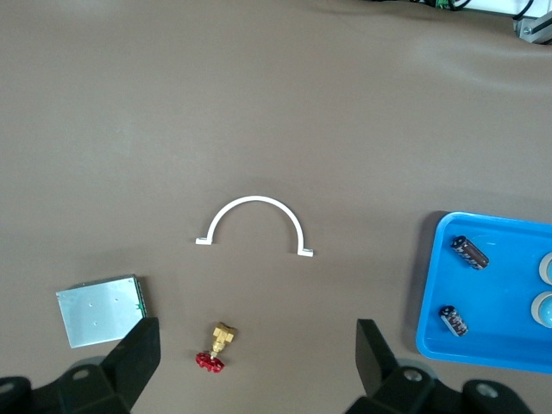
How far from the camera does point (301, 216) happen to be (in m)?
0.58

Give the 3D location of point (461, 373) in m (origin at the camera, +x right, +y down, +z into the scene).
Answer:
(0.340, 0.303, 0.619)

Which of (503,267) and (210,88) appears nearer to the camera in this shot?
(210,88)

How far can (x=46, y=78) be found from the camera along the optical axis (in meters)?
0.55

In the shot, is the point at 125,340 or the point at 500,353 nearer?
the point at 125,340

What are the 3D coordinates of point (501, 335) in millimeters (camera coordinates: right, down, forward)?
(411, 231, 612)

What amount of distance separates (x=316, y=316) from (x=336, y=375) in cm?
12.0

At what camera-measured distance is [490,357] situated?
0.58 meters

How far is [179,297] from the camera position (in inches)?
23.19

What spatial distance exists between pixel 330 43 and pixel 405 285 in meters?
0.44

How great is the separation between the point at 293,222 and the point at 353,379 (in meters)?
0.32

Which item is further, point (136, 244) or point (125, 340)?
point (136, 244)

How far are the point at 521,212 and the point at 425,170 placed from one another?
0.640ft

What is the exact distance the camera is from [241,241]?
1.919ft

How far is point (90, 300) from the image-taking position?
1.791 ft

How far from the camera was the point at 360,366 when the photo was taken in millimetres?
140

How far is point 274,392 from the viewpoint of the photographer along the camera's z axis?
609 millimetres

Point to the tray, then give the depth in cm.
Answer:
(500,294), 60.7 cm
